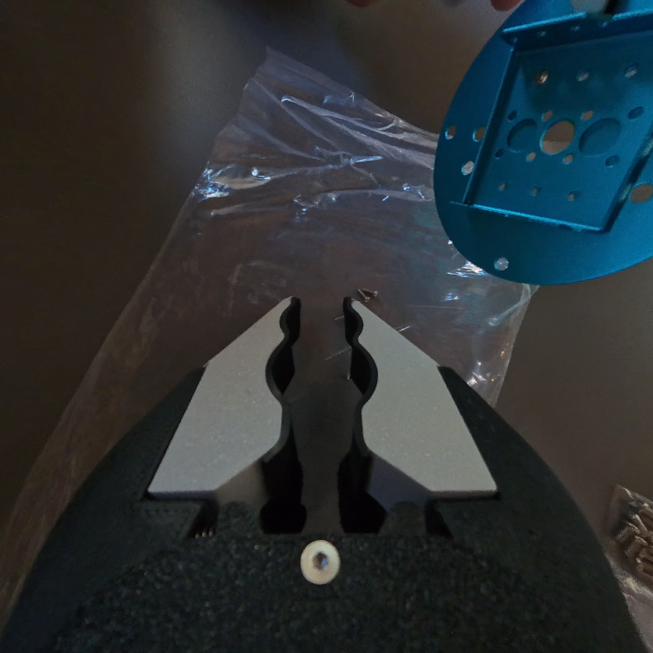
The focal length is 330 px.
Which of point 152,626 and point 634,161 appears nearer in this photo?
point 152,626

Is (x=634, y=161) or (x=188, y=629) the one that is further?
(x=634, y=161)

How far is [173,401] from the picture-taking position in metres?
0.083

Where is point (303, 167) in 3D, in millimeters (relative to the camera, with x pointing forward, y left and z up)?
(174, 12, 83)

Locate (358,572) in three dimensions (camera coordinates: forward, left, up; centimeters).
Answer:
(4.7, -0.5, -3.6)

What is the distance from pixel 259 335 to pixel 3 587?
0.510 feet

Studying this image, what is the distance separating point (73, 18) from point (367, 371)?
0.840 feet

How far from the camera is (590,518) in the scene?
143 mm

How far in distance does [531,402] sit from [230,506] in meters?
0.147

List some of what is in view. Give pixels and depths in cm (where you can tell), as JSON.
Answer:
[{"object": "plate", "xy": [485, 216], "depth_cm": 10.9}, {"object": "clear plastic bag", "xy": [307, 183]}]

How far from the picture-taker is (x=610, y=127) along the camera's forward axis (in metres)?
0.082

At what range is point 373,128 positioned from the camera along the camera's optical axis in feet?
0.586

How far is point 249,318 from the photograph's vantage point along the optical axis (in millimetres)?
158

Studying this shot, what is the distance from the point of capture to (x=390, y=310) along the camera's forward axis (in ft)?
0.524

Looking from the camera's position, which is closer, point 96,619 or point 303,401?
point 96,619

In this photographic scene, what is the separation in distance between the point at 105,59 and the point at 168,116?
51 mm

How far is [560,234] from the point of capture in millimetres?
94

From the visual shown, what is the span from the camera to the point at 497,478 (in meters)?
0.064
